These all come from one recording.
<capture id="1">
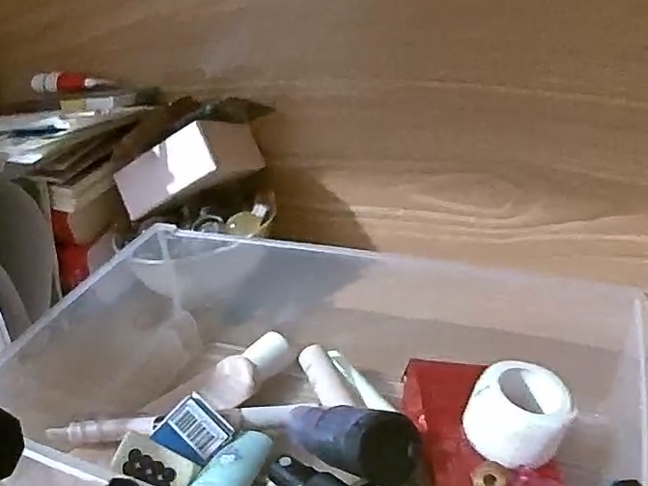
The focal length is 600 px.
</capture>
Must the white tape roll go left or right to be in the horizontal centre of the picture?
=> left
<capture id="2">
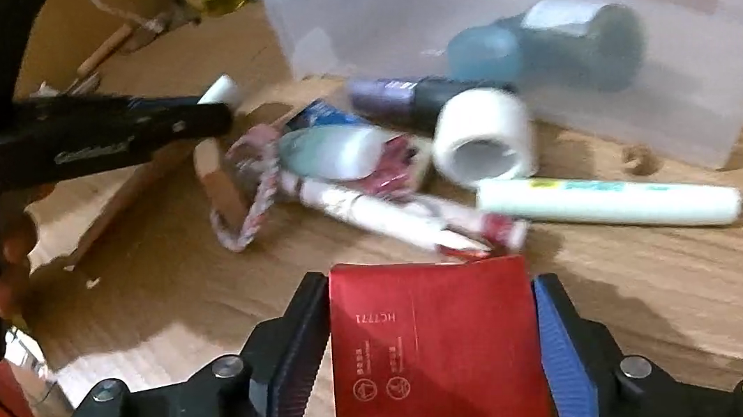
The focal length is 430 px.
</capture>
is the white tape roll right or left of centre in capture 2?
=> right
